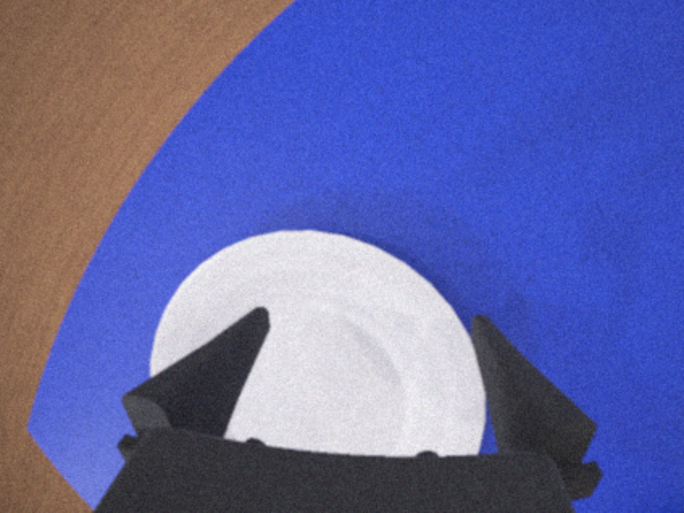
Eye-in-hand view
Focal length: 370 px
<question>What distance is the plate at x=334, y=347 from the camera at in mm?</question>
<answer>204 mm</answer>
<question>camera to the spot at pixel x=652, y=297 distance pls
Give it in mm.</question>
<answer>182 mm</answer>
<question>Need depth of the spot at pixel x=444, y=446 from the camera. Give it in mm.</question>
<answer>183 mm</answer>
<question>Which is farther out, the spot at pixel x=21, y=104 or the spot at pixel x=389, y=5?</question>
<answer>the spot at pixel x=21, y=104</answer>
